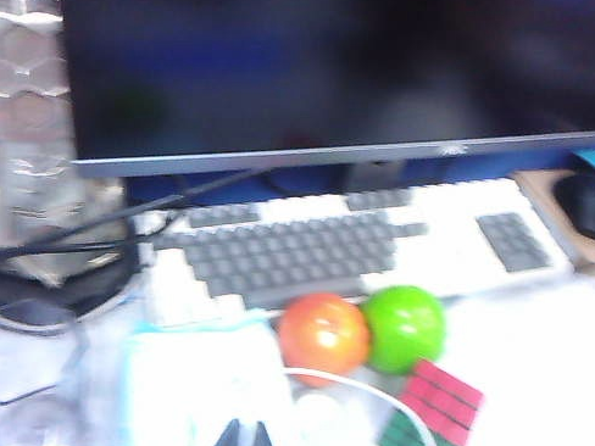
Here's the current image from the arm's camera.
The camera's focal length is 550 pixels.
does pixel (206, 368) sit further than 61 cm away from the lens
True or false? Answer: false
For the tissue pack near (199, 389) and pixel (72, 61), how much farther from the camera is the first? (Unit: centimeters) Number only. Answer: 9.2
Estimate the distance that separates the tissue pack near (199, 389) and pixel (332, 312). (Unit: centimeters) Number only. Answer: 11.8
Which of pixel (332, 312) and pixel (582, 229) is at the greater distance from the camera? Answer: pixel (582, 229)
